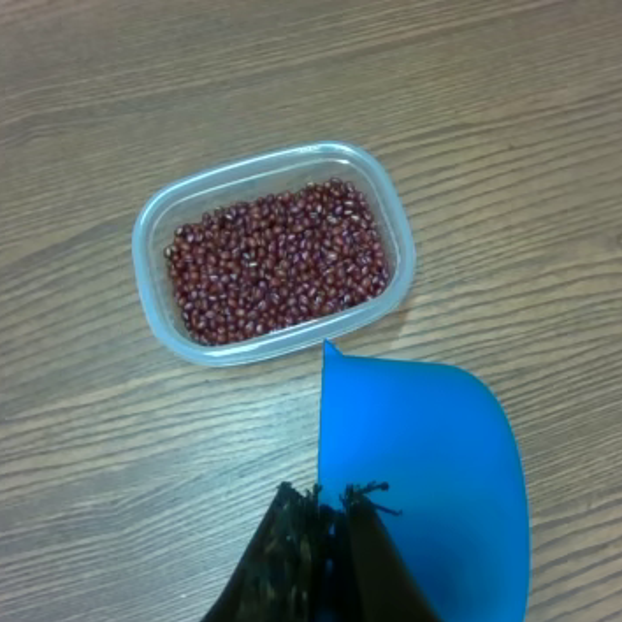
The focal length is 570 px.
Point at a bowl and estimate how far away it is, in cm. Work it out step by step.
Pixel: (274, 173)
Edge pixels: (139, 294), (404, 213)
Size in pixels = √((404 − 139)² + (294 − 213)²) = 277 px
Physical size ≈ 16.2 cm
Depth = focal length × physical size / size in pixels = 570 × 16.2 / 277 = 33.3 cm
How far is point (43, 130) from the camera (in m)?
0.430
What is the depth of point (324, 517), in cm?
8.3
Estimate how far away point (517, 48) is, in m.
0.457
